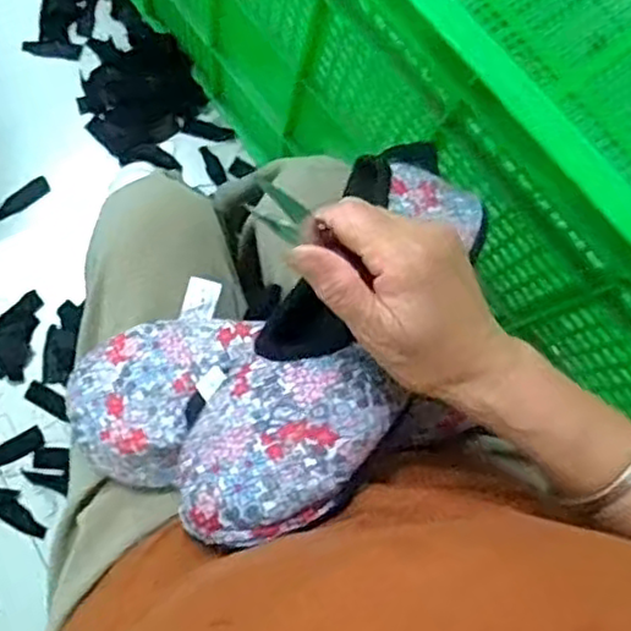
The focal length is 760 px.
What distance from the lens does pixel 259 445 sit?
14.73 inches

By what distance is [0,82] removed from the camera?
97.0cm

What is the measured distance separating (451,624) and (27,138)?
2.893 feet

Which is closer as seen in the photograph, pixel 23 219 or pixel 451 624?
pixel 451 624

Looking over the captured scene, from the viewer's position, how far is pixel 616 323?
577mm

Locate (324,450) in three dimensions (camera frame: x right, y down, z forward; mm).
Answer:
(3, 63, 376)

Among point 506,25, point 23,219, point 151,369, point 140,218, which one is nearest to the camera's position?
point 151,369

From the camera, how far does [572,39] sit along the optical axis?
1.106 metres

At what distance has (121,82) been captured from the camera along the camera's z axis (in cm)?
99.6

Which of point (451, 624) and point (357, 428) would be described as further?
point (357, 428)

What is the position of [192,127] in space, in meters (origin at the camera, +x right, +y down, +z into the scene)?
(-0.168, -0.257, 1.008)

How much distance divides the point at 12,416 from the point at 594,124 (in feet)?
2.861

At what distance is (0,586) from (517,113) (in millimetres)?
752

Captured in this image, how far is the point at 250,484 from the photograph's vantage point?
0.369m

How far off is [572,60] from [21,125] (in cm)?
77.9

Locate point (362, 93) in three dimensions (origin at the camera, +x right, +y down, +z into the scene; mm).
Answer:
(41, -194, 657)

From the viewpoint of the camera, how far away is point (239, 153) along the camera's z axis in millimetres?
994

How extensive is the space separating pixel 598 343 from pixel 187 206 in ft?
1.090

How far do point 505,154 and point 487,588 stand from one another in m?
0.325

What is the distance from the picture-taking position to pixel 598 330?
1.994ft

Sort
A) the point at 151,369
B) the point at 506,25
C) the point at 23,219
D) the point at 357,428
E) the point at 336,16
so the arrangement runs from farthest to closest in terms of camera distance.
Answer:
the point at 506,25 → the point at 23,219 → the point at 336,16 → the point at 151,369 → the point at 357,428

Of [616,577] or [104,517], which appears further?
[104,517]

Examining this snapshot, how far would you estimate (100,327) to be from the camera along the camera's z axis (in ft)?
1.659
